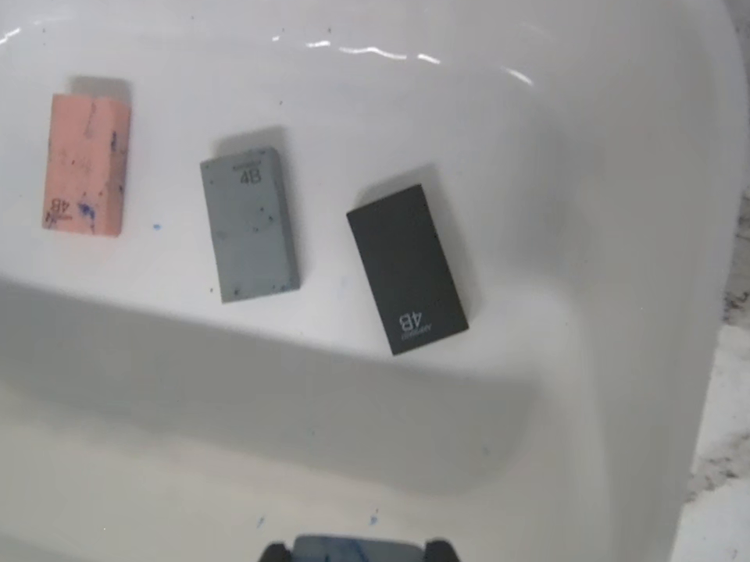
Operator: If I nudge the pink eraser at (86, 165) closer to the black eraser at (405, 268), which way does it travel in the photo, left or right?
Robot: Right
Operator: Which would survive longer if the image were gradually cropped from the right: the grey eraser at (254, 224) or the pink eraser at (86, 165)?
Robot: The pink eraser
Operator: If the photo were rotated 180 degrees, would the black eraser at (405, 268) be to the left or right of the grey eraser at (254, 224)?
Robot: Left
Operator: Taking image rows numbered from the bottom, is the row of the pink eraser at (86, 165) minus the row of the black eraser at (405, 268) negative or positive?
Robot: Positive
